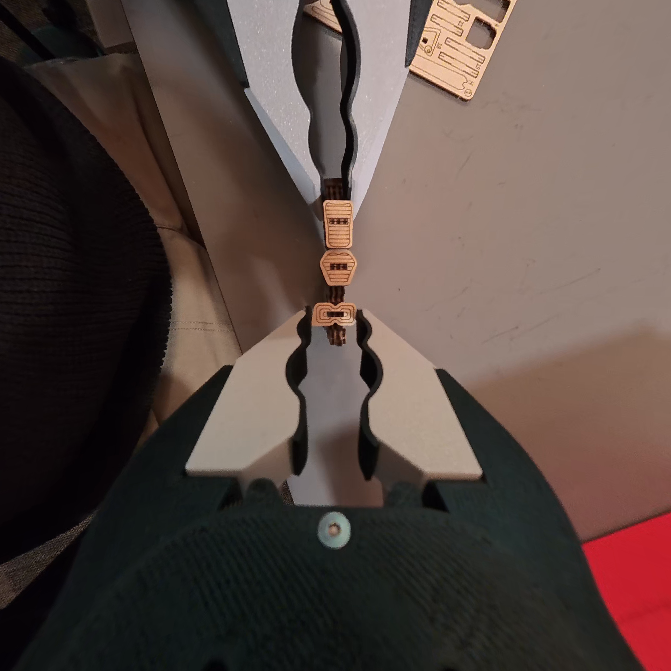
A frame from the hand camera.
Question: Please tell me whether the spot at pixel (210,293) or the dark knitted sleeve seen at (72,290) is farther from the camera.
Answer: The spot at pixel (210,293) sits farther back.

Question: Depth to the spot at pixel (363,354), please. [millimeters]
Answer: Somewhere near 108 millimeters.

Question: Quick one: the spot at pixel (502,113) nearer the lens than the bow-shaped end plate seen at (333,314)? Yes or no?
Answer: no

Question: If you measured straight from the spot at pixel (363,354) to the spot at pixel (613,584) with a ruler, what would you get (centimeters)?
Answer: My estimate is 22.6 centimeters.

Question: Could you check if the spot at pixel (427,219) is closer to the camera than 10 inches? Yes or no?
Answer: yes

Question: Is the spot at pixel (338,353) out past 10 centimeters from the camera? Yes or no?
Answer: yes

